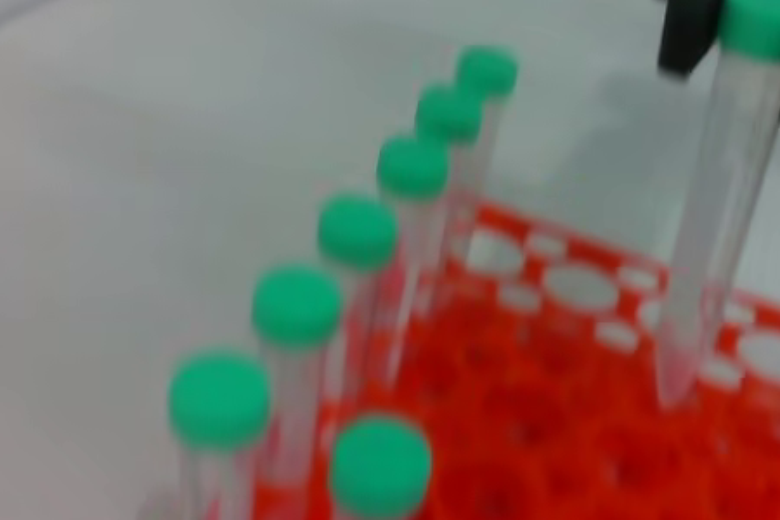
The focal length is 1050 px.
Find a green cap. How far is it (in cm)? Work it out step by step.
Pixel: (382, 467)
Edge pixels: (331, 468), (430, 468)
Size in pixels = 430 − 331 = 99 px
Real size ≈ 2.0 cm
Distance = focal length × real size / size in pixels = 1050 × 2.0 / 99 = 21.2 cm
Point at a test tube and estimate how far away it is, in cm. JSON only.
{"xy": [219, 397], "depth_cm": 21.8}
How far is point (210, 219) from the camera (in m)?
0.455
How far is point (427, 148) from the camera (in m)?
0.308
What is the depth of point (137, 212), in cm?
44.8
